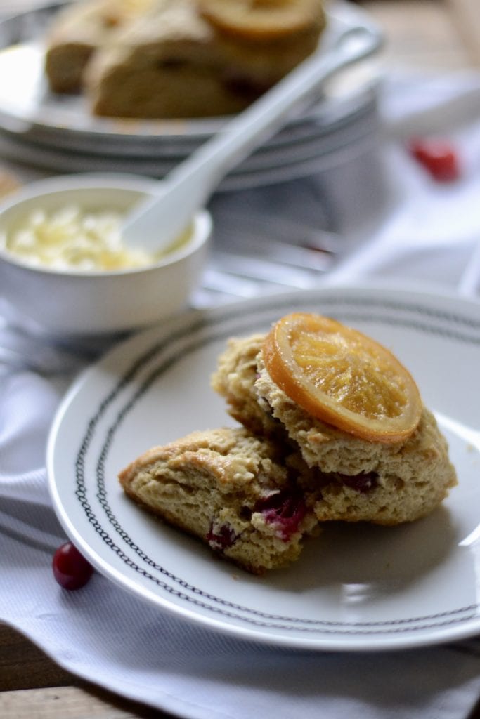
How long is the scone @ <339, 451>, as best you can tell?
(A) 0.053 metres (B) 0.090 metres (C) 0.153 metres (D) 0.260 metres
B

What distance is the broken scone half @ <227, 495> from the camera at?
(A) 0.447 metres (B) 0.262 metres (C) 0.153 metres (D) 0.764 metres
A

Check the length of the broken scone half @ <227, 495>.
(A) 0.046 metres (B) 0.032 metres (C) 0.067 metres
C

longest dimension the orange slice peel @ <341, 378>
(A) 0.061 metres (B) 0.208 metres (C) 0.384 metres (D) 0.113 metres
A

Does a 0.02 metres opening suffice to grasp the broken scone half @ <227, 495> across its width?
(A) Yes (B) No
B

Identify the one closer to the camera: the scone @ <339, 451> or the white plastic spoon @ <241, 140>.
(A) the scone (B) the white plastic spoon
A

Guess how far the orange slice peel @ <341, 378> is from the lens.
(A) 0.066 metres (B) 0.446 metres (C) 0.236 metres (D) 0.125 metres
B

